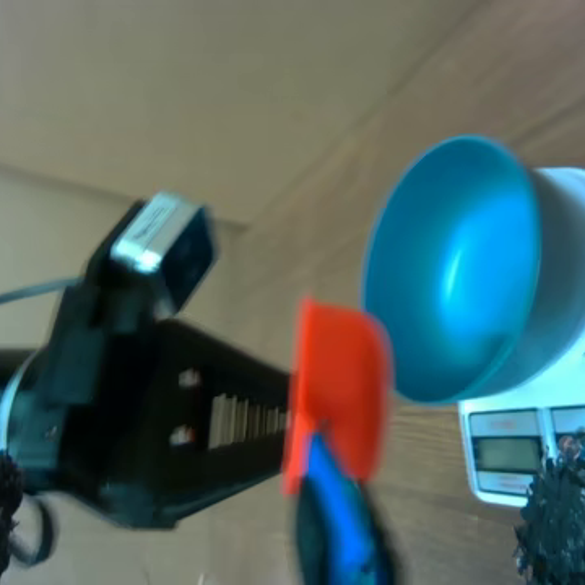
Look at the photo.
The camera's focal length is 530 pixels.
Query: Which side would I find the orange scoop on relative to my fingers, left or right?
Result: Right.
Query: how far till the fingertips are even with the orange scoop
Result: 5.6 centimeters.
